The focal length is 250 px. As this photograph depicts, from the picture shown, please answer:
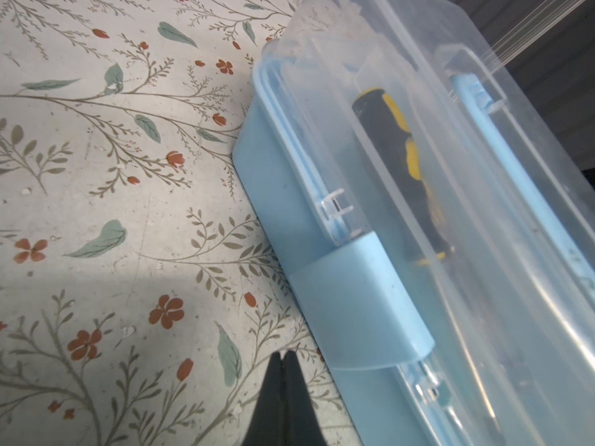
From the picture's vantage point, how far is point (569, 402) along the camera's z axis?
0.085m

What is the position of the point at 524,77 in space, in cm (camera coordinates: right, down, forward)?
(51.1, -30.8, 60.1)

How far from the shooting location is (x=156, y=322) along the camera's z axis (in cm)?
12.8

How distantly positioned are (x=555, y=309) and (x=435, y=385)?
52mm

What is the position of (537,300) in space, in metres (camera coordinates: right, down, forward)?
(0.077, 0.023, 0.085)

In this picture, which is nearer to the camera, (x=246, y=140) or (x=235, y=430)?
(x=235, y=430)

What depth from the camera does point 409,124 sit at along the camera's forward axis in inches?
4.09

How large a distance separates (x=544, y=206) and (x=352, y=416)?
0.484 ft

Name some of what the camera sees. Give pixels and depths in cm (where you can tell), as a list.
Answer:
- black-and-yellow screwdriver [388,135]
- blue latch [361,305]: 11.0 cm

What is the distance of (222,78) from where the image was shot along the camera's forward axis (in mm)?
219

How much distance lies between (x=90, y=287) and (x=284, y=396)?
112 millimetres

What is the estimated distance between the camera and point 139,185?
0.487ft

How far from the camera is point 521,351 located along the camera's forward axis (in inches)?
3.55

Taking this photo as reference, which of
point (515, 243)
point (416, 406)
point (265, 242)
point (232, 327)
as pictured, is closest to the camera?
point (515, 243)

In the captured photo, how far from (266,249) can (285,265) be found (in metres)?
0.019

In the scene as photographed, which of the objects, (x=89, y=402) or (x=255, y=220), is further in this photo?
(x=255, y=220)

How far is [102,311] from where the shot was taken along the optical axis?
0.387 feet

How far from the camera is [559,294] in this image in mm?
83
